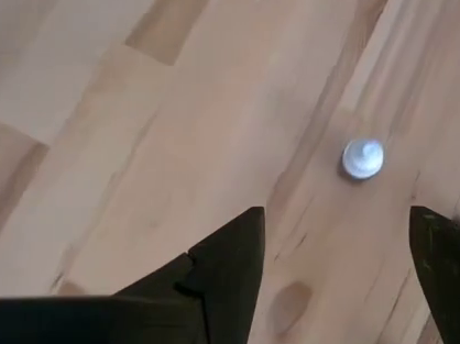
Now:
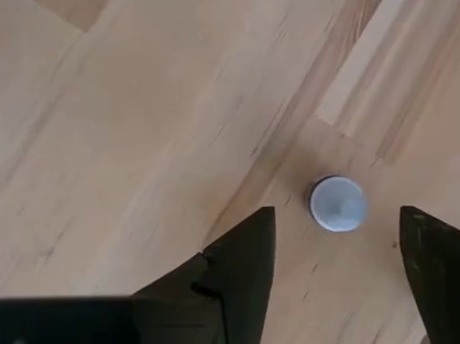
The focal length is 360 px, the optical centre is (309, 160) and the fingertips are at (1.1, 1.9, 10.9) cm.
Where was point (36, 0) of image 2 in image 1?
[135, 47]
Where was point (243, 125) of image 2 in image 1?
[287, 120]
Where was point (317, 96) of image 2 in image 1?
[339, 92]
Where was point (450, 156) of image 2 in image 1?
[449, 125]
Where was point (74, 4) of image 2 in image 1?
[161, 48]
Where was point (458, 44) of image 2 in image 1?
[443, 41]
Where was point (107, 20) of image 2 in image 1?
[185, 55]
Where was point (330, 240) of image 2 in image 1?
[360, 191]
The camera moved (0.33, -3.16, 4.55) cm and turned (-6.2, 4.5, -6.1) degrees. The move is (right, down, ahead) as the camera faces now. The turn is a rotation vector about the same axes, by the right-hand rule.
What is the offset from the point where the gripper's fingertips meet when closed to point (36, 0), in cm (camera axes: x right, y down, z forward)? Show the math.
Same point in image 1: (135, 47)
Lens distortion: small
Without the rotation = (135, 47) rotated by (6.2, -4.5, 6.1) degrees = (106, -25)
Disparity in x = 106 - 36 = 70 px
Pixels from centre = 106 - 309 = -203 px
Depth = (focal length · move right - pixels from centre · move ahead) / disparity = (360 · 0.33 - (-203) · 4.55) / 70 = (118.8 - (-923.65)) / 70 = 1042.45 / 70 = 14.9 cm
Right of the camera = (x - centre x) · depth / focal length = (36 - 309) · 14.9 / 360 = -11.3 cm
Down from the camera = (y - centre y) · depth / focal length = (0 - 160) · 14.9 / 360 = -6.6 cm
From the fingertips = (right, down, depth) - fingertips = (-11.3, -6.6, 14.9) - (1.1, 1.9, 10.9) = (-12.4, -8.5, 4.0) cm
If I closed now, would that point be between the fingertips? no
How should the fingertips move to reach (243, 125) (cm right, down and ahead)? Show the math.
Same point in image 1: (287, 120)
Lens distortion: small
Without the rotation = (287, 120) rotated by (6.2, -4.5, 6.1) degrees = (264, 76)
Disparity in y = 76 - 125 = -49 px
Pixels from centre = 76 - 160 = -84 px
Depth = (focal length · move down - pixels from centre · move ahead) / disparity = (360 · (-3.16) - (-84) · 4.55) / (-49) = (-1137.6 - (-382.2)) / (-49) = -755.4 / (-49) = 15.4 cm
Right of the camera = (x - centre x) · depth / focal length = (243 - 309) · 15.4 / 360 = -2.8 cm
Down from the camera = (y - centre y) · depth / focal length = (125 - 160) · 15.4 / 360 = -1.5 cm
From the fingertips = (right, down, depth) - fingertips = (-2.8, -1.5, 15.4) - (1.1, 1.9, 10.9) = (-3.9, -3.4, 4.5) cm
If I closed now, would that point be between the fingertips? no
